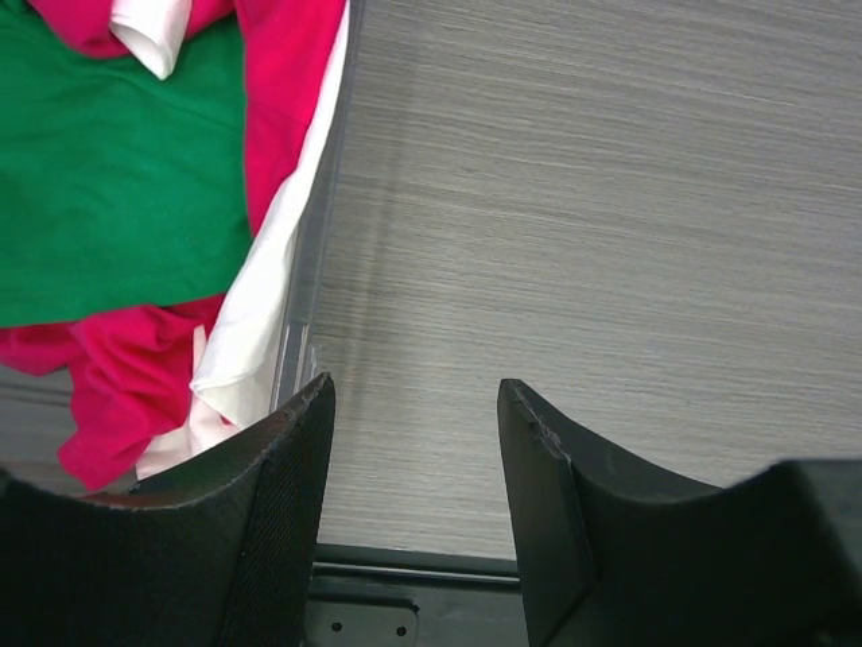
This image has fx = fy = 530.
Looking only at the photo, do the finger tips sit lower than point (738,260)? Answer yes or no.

Yes.

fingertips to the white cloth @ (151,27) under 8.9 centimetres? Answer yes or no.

No.

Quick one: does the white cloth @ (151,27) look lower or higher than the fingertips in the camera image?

Higher.

